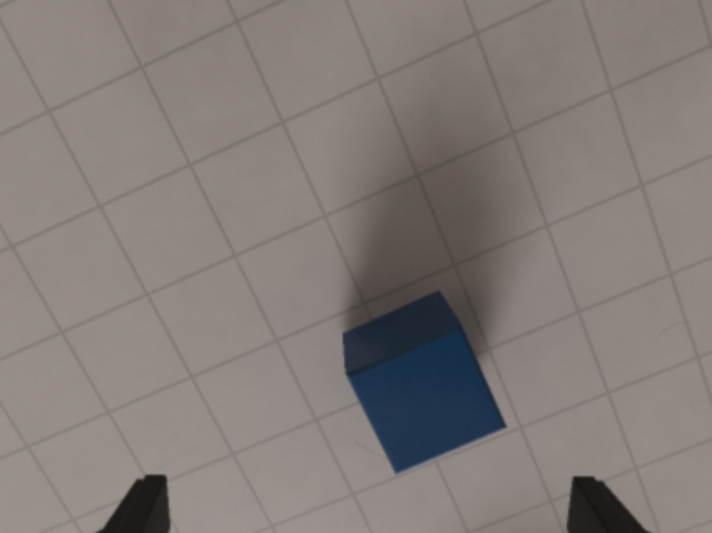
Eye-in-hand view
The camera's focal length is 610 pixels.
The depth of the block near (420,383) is 6.6 inches.
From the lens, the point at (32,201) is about 7.3 inches away.
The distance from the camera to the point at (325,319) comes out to 7.9 inches.
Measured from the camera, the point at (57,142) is 7.2 inches away.
